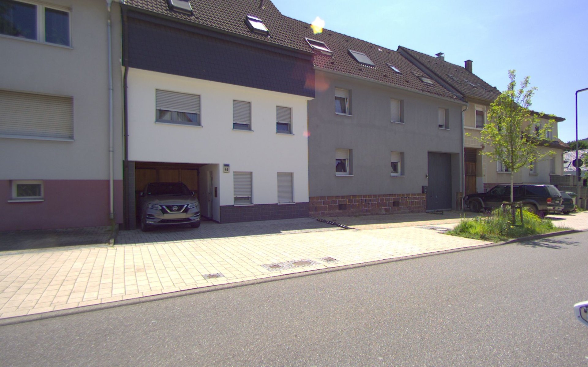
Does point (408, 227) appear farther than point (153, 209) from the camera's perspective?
Yes

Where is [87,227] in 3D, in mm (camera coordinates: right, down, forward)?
(-6165, 1201, 8912)

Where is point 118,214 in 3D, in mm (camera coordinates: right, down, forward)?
(-5787, 913, 9801)

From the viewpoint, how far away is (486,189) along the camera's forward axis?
721 inches

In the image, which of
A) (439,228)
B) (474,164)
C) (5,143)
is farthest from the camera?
(474,164)

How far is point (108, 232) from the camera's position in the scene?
8.13 m

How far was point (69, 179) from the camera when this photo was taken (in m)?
9.18

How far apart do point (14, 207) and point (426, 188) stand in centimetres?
1919

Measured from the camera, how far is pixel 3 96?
863cm

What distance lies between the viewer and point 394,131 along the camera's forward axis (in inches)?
649

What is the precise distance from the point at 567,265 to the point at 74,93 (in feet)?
43.7

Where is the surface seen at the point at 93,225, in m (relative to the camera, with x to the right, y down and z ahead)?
(-6.18, 1.17, 9.22)

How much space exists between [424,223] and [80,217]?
12.2m

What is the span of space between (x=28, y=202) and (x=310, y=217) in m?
9.37

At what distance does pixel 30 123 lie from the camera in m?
8.92

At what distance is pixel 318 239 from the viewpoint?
27.0 ft

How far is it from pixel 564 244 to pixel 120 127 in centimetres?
1379

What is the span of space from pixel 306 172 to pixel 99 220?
26.2 feet

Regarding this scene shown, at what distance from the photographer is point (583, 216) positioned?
51.9ft

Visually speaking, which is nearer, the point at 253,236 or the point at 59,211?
the point at 253,236

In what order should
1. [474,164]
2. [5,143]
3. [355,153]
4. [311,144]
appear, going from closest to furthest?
[5,143] < [311,144] < [355,153] < [474,164]

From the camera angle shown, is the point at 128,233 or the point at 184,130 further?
the point at 184,130

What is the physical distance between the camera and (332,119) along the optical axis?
14305mm
